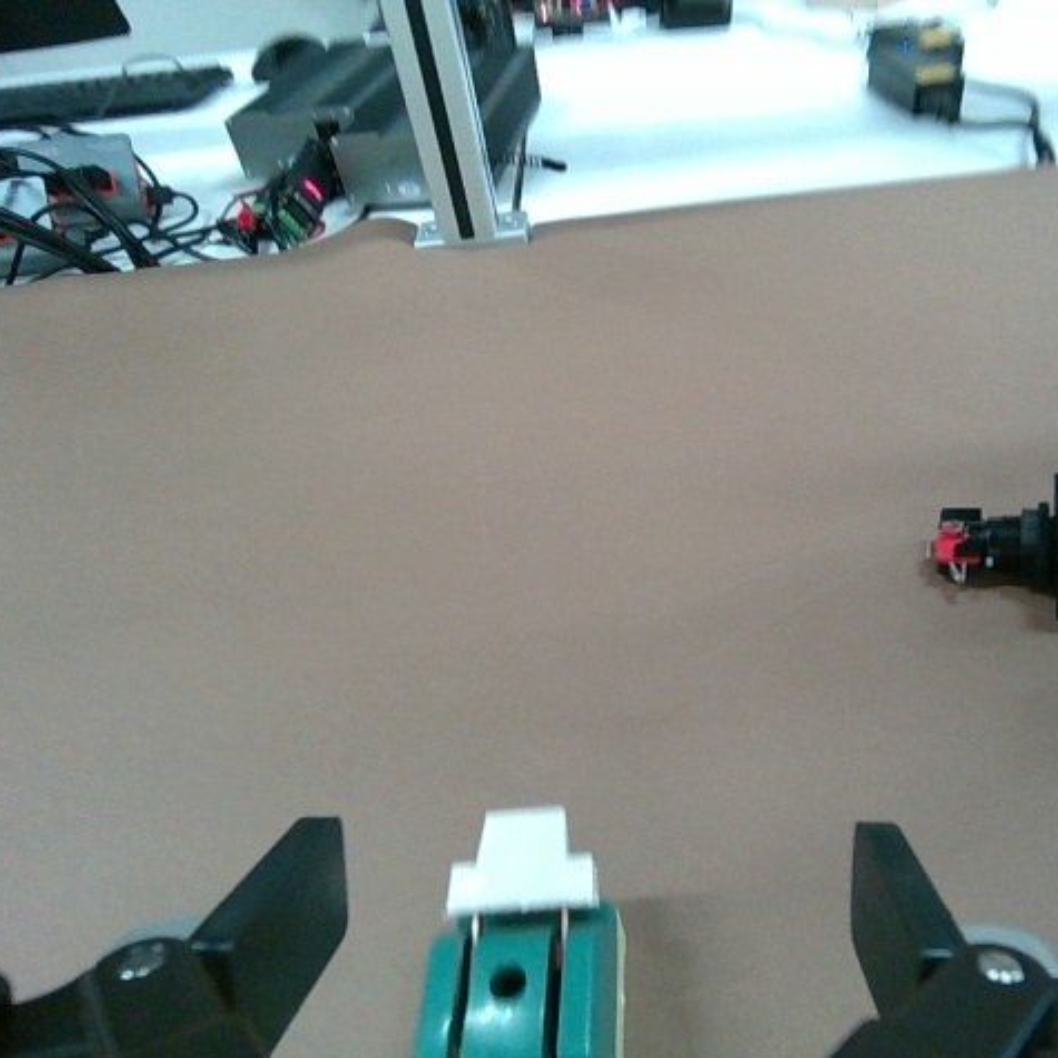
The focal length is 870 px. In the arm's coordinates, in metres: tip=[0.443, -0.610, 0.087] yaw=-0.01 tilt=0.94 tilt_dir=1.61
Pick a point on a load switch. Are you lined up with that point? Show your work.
Load switch: at (515, 990)
Going straight down, the gripper lands at: (643, 1051)
Offset right in the image ~ -0.027 m
Offset up in the image ~ 0.001 m
Image right, in the arm's axes = (cos(yaw), sin(yaw)) = (cos(-0.01), sin(-0.01)) = (1.000, -0.010)
Image up, in the arm's axes = (-sin(yaw), cos(yaw)) = (0.010, 1.000)
Move = offset right * image right + offset up * image up = -0.027 * (1.000, -0.010) + 0.001 * (0.010, 1.000) = (-0.027, 0.001) m
Target = tip + move = (0.443, -0.610) + (-0.027, 0.001) = (0.416, -0.609) m
Distance to move = sqrt((-0.027)**2 + 0.001**2) = 0.027 m
Lined up (within 0.02 m)? 0.027 >= 0.02, so no
